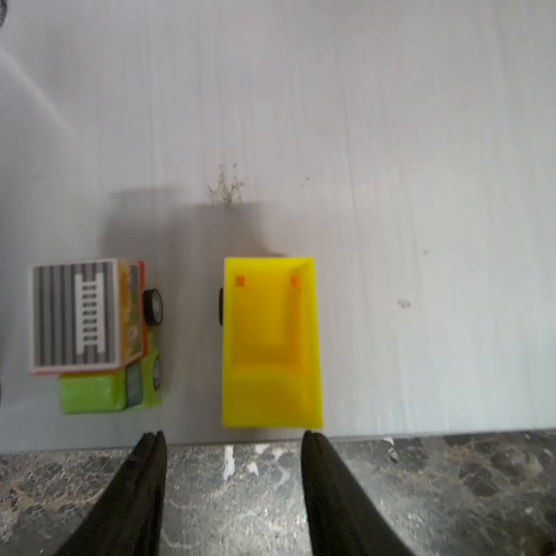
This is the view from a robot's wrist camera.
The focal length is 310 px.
In the wrist camera view, aligning the jaws with the green truck at (94, 332) takes a move of 0.04 m to the left and 0.04 m up.
Distance from the fingertips to the yellow truck at (270, 342): 0.03 m.
